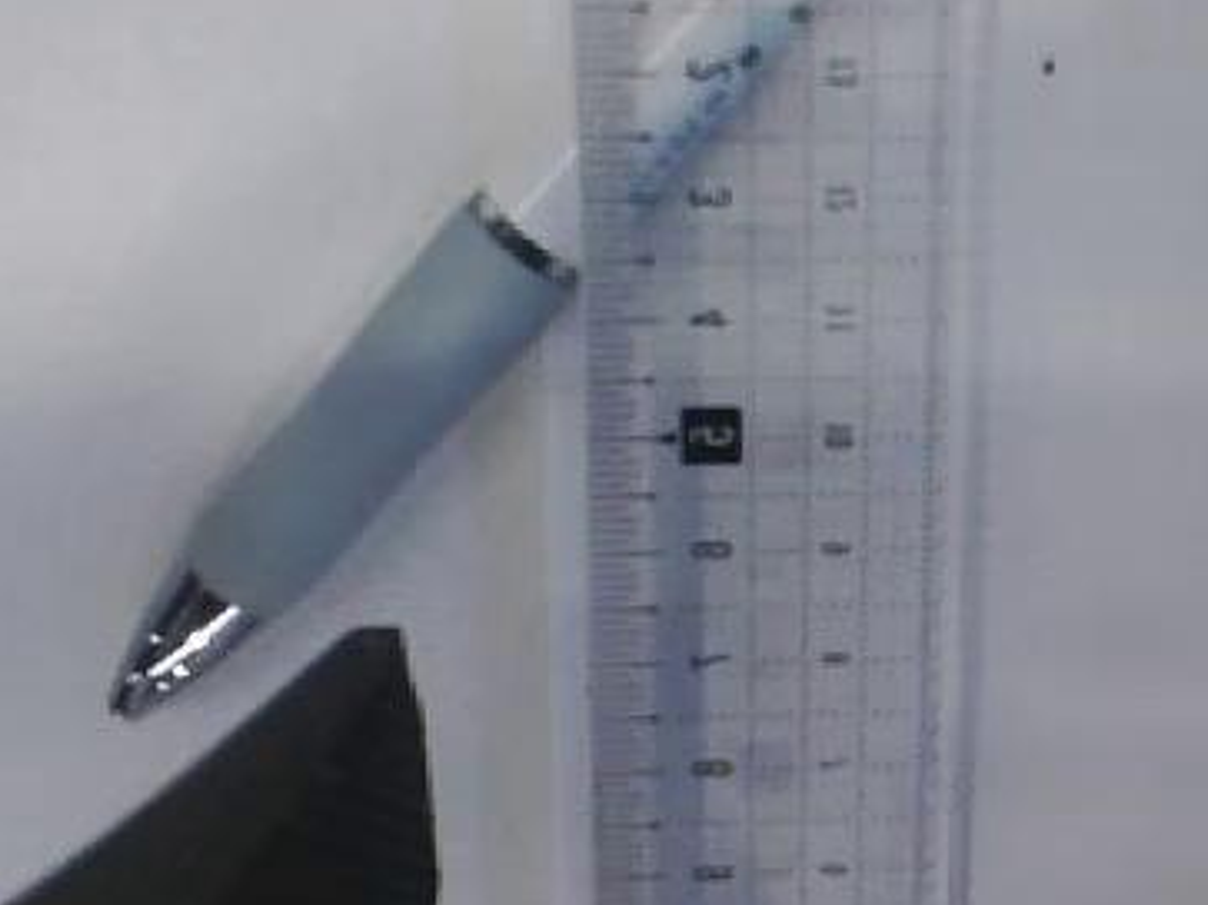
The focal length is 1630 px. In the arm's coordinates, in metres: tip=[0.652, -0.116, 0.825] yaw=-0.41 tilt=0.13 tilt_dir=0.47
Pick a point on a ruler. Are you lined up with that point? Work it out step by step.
Ruler: pixel (777, 457)
Where the gripper would land: (808, 536)
Gap right in the image ≈ -0.002 m
Gap up in the image ≈ 0.008 m
Image right, in the arm's axes = (cos(yaw), sin(yaw)) = (cos(-0.41), sin(-0.41)) = (0.917, -0.399)
Image up, in the arm's axes = (-sin(yaw), cos(yaw)) = (0.399, 0.917)
Move = gap right * image right + gap up * image up = -0.002 * (0.917, -0.399) + 0.008 * (0.399, 0.917) = (0.001, 0.008) m
New position = tip + move = (0.652, -0.116) + (0.001, 0.008) = (0.653, -0.108) m
Distance to move = sqrt(0.001^2 + 0.008^2) = 0.008 m
Lined up (within 0.02 m)? 0.008 < 0.02, so yes
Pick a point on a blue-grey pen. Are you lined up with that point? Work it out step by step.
Blue-grey pen: pixel (397, 404)
Where the gripper would land: (808, 536)
Gap right in the image ≈ -0.033 m
Gap up in the image ≈ 0.014 m
Image right, in the arm's axes = (cos(yaw), sin(yaw)) = (cos(-0.41), sin(-0.41)) = (0.917, -0.399)
Image up, in the arm's axes = (-sin(yaw), cos(yaw)) = (0.399, 0.917)
Move = gap right * image right + gap up * image up = -0.033 * (0.917, -0.399) + 0.014 * (0.399, 0.917) = (-0.025, 0.026) m
New position = tip + move = (0.652, -0.116) + (-0.025, 0.026) = (0.627, -0.090) m
Distance to move = sqrt((-0.025)^2 + 0.026^2) = 0.036 m
Lined up (within 0.02 m)? 0.036 >= 0.02, so no
